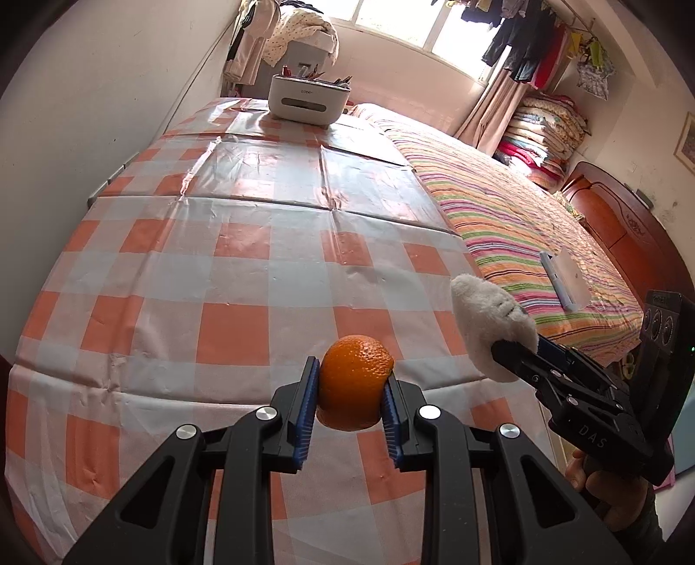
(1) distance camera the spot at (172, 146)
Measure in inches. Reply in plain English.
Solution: Relative to the camera, the spot at (172, 146) sits at a depth of 13.9 inches.
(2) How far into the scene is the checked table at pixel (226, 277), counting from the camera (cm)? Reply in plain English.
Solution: The estimated depth of the checked table at pixel (226, 277) from the camera is 22.4 centimetres.
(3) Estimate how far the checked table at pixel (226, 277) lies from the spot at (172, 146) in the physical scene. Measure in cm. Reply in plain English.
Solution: A straight line from the spot at (172, 146) to the checked table at pixel (226, 277) would be 35.4 centimetres long.
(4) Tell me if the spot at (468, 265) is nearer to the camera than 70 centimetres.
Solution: Yes.
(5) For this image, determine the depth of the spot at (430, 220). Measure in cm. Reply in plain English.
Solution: The camera sees the spot at (430, 220) at a depth of 41.8 centimetres.
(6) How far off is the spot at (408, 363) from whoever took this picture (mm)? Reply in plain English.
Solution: The spot at (408, 363) lies at roughly 226 millimetres from the camera.
